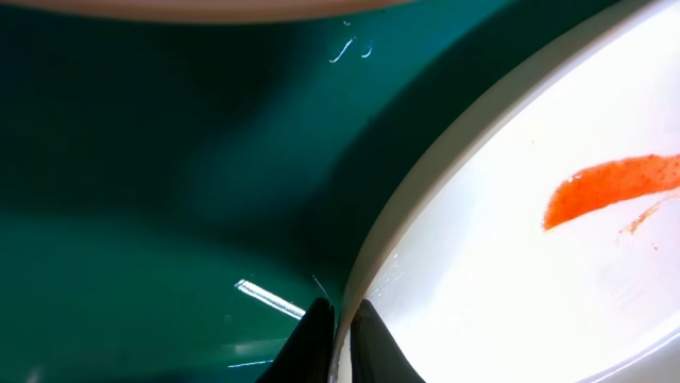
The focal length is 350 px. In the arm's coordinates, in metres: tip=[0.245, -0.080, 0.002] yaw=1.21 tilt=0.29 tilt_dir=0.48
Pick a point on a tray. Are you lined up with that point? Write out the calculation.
Tray: at (159, 192)
Where the gripper would land: (330, 282)
Error right in the image ≈ -0.039 m
Error up in the image ≈ 0.038 m
Image right, in the arm's axes = (cos(yaw), sin(yaw)) = (cos(1.21), sin(1.21)) = (0.353, 0.936)
Image up, in the arm's axes = (-sin(yaw), cos(yaw)) = (-0.936, 0.353)
Move = error right · image right + error up · image up = -0.039 · (0.353, 0.936) + 0.038 · (-0.936, 0.353) = (-0.049, -0.023) m
Target = tip + move = (0.245, -0.080) + (-0.049, -0.023) = (0.196, -0.103) m
Distance to move = √((-0.049)² + (-0.023)²) = 0.054 m
Lined up (within 0.02 m)? 0.054 ≥ 0.02, so no
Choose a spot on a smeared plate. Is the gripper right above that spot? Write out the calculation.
Smeared plate: at (531, 265)
Where the gripper would land: (330, 282)
Error right in the image ≈ 0.067 m
Error up in the image ≈ -0.002 m
Image right, in the arm's axes = (cos(yaw), sin(yaw)) = (cos(1.21), sin(1.21)) = (0.353, 0.936)
Image up, in the arm's axes = (-sin(yaw), cos(yaw)) = (-0.936, 0.353)
Move = error right · image right + error up · image up = 0.067 · (0.353, 0.936) + (-0.002) · (-0.936, 0.353) = (0.026, 0.062) m
Target = tip + move = (0.245, -0.080) + (0.026, 0.062) = (0.271, -0.018) m
Distance to move = √(0.026² + 0.062²) = 0.067 m
Lined up (within 0.02 m)? 0.067 ≥ 0.02, so no
